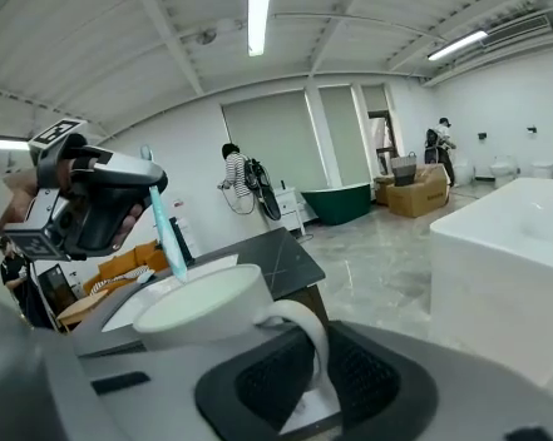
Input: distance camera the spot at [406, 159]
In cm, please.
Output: 220.7 cm
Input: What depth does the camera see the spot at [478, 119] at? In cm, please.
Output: 228.4 cm
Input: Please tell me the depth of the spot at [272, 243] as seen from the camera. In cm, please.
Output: 64.5 cm
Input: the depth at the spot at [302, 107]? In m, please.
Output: 3.360 m
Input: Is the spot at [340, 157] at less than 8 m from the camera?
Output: yep
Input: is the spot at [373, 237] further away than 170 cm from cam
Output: yep
